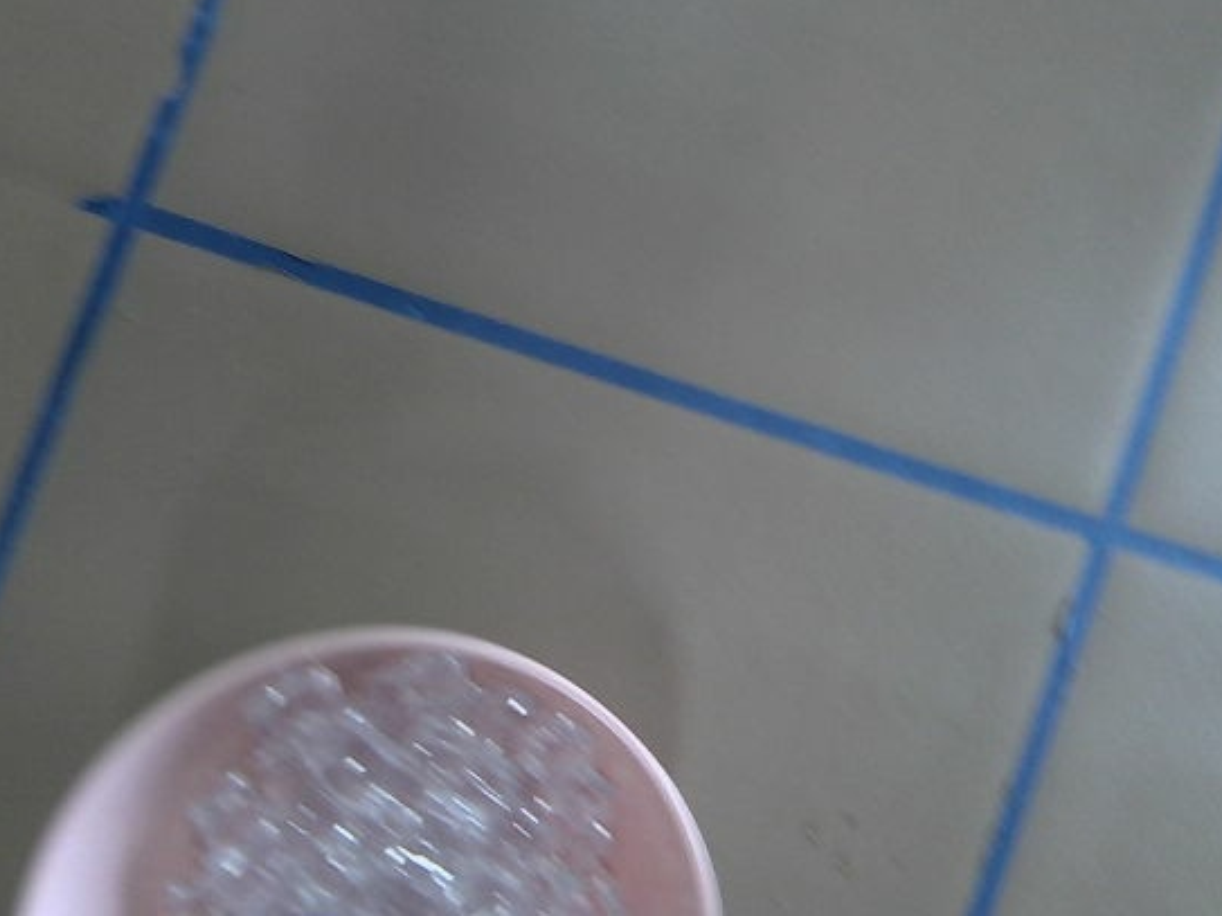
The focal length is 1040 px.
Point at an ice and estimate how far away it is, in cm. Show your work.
Position in the image: (421, 791)
Endpoints: (212, 784), (608, 784)
Apparent span = 608 − 212 = 396 px
Physical span ≈ 13.9 cm
Depth = focal length × physical span / apparent span = 1040 × 13.9 / 396 = 36.5 cm
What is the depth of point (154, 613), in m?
0.39
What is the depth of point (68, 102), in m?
0.39
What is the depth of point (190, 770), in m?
0.36
